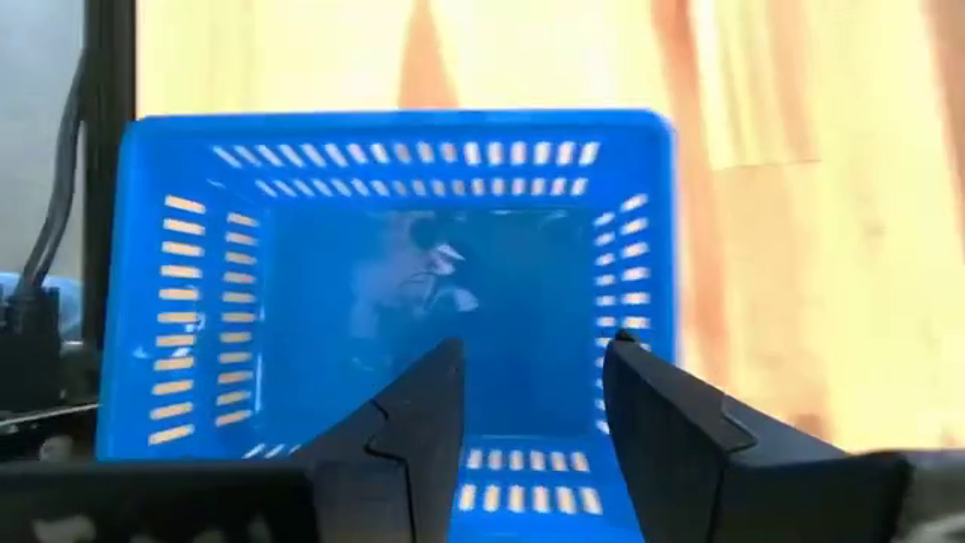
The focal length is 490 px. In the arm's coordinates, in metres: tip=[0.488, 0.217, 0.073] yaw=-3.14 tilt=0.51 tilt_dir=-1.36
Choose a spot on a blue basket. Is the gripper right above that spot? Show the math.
Blue basket: pixel (336, 239)
Spot straight below the gripper: (544, 349)
Error right in the picture ≈ -0.079 m
Error up in the picture ≈ 0.041 m
Picture right, in the arm's axes = (cos(yaw), sin(yaw)) = (cos(-3.14), sin(-3.14)) = (-1.000, -0.002)
Picture up, in the arm's axes = (-sin(yaw), cos(yaw)) = (0.002, -1.000)
Move = error right * picture right + error up * picture up = -0.079 * (-1.000, -0.002) + 0.041 * (0.002, -1.000) = (0.079, -0.041) m
Target = tip + move = (0.488, 0.217) + (0.079, -0.041) = (0.567, 0.176) m
Distance to move = sqrt(0.079^2 + (-0.041)^2) = 0.089 m
Lined up (within 0.02 m)? 0.089 >= 0.02, so no
